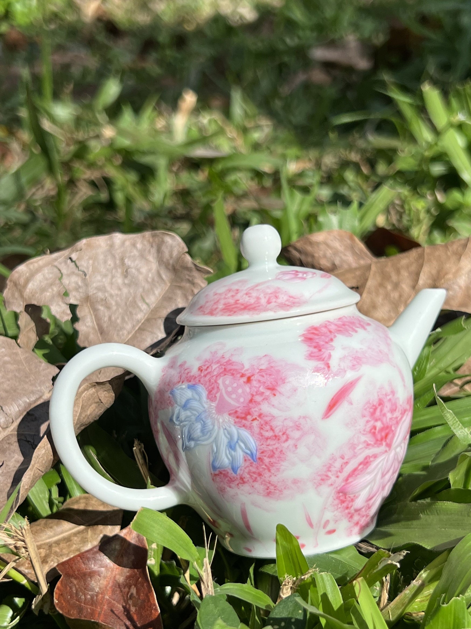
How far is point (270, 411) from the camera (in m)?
0.195
